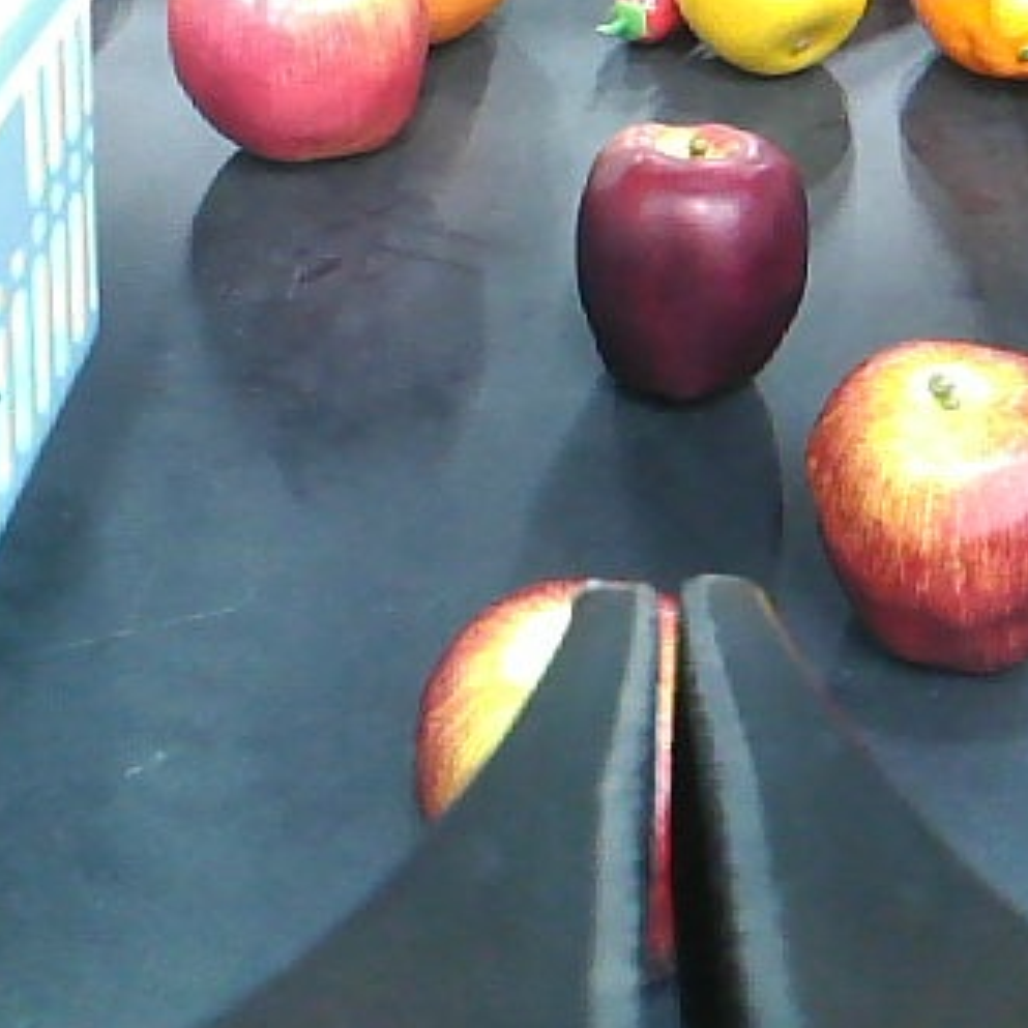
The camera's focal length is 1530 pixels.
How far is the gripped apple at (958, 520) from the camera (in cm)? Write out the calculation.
Real span: about 8.3 cm
Opposite edges: (958, 343), (958, 669)
Span in the image = 669 - 343 = 326 px
Depth = focal length * real span / span in the image = 1530 * 8.3 / 326 = 39.0 cm
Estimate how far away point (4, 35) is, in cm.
32.7
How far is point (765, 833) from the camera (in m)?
0.081
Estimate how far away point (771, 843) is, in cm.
8.0
